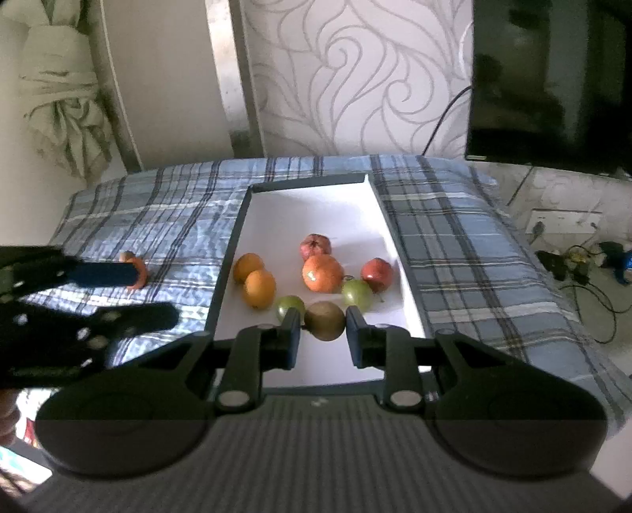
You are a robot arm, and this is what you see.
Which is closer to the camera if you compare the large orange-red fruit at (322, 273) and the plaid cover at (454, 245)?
the large orange-red fruit
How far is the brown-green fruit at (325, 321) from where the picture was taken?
13.2 cm
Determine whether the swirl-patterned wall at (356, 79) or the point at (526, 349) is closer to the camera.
the point at (526, 349)
